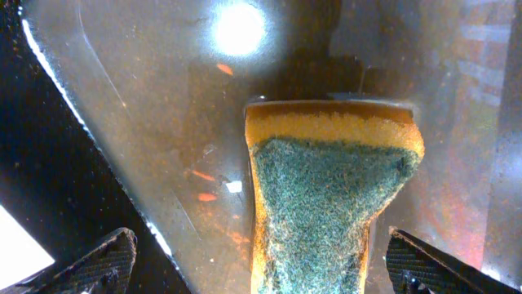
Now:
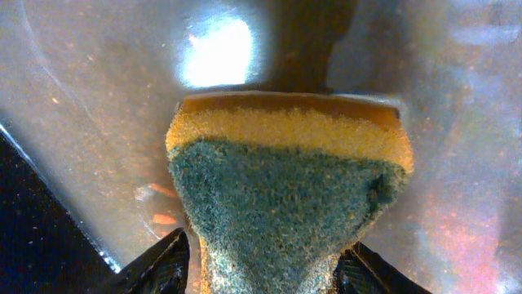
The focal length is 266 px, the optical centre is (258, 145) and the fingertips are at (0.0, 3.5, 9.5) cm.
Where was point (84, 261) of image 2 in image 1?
[135, 229]
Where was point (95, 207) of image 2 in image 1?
[146, 185]
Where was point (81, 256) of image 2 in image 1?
[133, 226]
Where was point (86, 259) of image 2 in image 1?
[137, 227]
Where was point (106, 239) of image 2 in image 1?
[152, 212]
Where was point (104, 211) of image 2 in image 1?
[154, 189]
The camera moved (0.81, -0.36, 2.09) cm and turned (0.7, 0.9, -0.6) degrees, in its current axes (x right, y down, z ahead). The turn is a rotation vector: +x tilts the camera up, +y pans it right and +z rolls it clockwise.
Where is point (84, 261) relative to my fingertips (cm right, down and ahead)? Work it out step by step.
In image 1: (135, 229)
Lens distortion: small
With the camera's turn undone = (135, 229) rotated by (-0.7, -0.9, 0.6) degrees = (128, 232)
Shift in x = 128 - 84 = 44 px
Pixels from centre = 128 - 258 = -130 px
Depth = (focal length * move right - pixels from centre * move ahead) / shift = (266 * 0.81 - (-130) * 2.09) / 44 = (215.46 - (-271.7)) / 44 = 487.16 / 44 = 11.1 cm
Right of the camera ~ -7.4 cm
Down from the camera ~ 4.9 cm
Offset = (right, down, depth) - fingertips = (-7.4, 4.9, 11.1) - (0.0, 3.5, 9.5) = (-7.4, 1.4, 1.6) cm
Between the fingers? no
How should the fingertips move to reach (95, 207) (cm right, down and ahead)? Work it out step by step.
In image 1: (146, 185)
Lens distortion: small
With the camera's turn undone = (146, 185) rotated by (-0.7, -0.9, 0.6) degrees = (140, 187)
Shift in x = 140 - 95 = 45 px
Pixels from centre = 140 - 258 = -118 px
Depth = (focal length * move right - pixels from centre * move ahead) / shift = (266 * 0.81 - (-118) * 2.09) / 45 = (215.46 - (-246.62)) / 45 = 462.08 / 45 = 10.3 cm
Right of the camera = (x - centre x) * depth / focal length = (95 - 258) * 10.3 / 266 = -6.3 cm
Down from the camera = (y - centre y) * depth / focal length = (207 - 145) * 10.3 / 266 = 2.4 cm
Offset = (right, down, depth) - fingertips = (-6.3, 2.4, 10.3) - (0.0, 3.5, 9.5) = (-6.3, -1.1, 0.8) cm
Between the fingers? no
